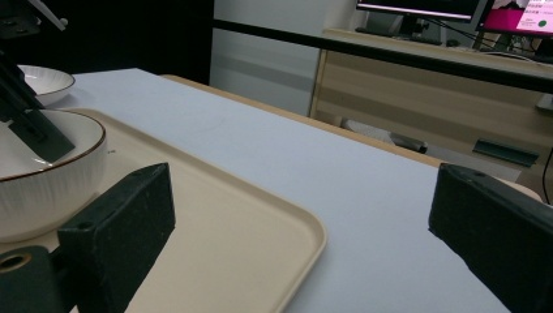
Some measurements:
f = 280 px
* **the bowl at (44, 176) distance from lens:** 16 centimetres
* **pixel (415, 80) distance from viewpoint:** 124 centimetres
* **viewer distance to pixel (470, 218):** 8 centimetres
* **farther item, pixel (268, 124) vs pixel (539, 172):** Pixel (539, 172)
